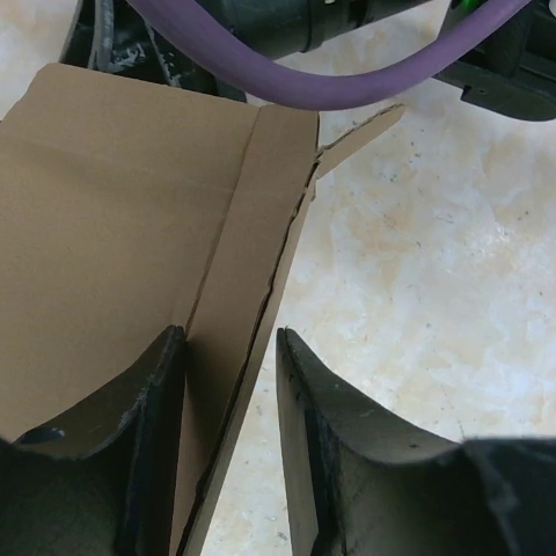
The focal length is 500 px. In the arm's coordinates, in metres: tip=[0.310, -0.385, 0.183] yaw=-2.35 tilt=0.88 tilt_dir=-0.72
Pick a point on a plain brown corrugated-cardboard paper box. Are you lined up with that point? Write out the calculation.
Plain brown corrugated-cardboard paper box: pixel (58, 248)
Going straight down, the gripper lands at: (231, 343)
Gap right in the picture: about -0.062 m
Gap up in the picture: about 0.030 m
Picture right, in the arm's axes = (cos(yaw), sin(yaw)) = (cos(-2.35), sin(-2.35)) = (-0.703, -0.711)
Picture up, in the arm's axes = (-sin(yaw), cos(yaw)) = (0.711, -0.703)
Move = gap right * picture right + gap up * picture up = -0.062 * (-0.703, -0.711) + 0.030 * (0.711, -0.703) = (0.065, 0.023) m
New position = tip + move = (0.310, -0.385) + (0.065, 0.023) = (0.375, -0.362) m
Distance to move = sqrt(0.065^2 + 0.023^2) = 0.069 m
Lined up (within 0.02 m)? 0.069 >= 0.02, so no
